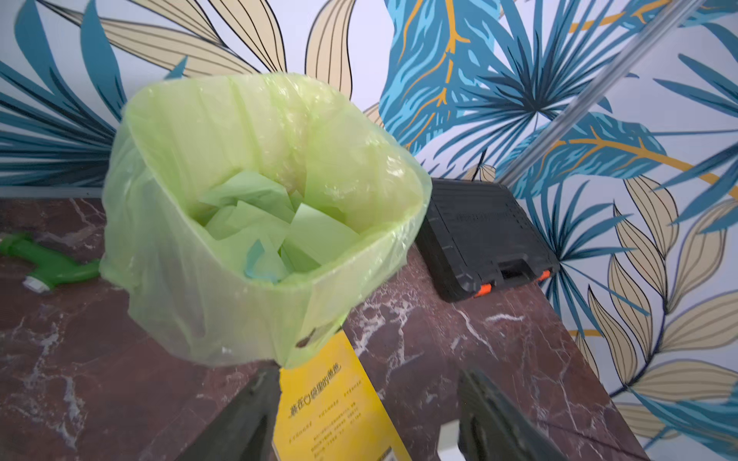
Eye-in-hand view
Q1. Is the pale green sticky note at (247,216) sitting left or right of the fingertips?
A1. left

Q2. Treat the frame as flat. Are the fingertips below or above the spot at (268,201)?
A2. below

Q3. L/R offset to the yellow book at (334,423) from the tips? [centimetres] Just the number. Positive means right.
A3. -4.4

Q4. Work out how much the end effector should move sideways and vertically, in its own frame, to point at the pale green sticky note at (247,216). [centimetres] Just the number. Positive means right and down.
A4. (-14.7, 4.1)

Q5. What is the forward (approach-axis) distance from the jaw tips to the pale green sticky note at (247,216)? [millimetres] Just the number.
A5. 226

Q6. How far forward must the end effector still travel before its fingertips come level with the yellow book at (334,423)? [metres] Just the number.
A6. 0.133

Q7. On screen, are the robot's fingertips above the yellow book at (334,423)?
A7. yes

